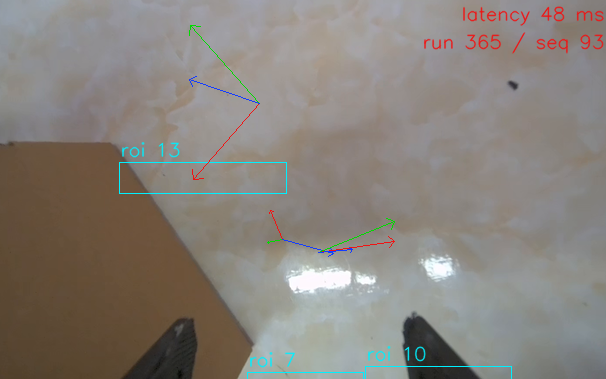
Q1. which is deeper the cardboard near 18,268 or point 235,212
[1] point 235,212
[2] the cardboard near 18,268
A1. 1

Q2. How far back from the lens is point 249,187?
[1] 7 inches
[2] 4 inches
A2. 1

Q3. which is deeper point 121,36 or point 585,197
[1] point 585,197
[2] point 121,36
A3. 2

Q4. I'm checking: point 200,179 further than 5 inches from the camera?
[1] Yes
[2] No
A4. 1

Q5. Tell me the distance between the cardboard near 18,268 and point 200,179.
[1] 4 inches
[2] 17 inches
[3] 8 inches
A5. 1

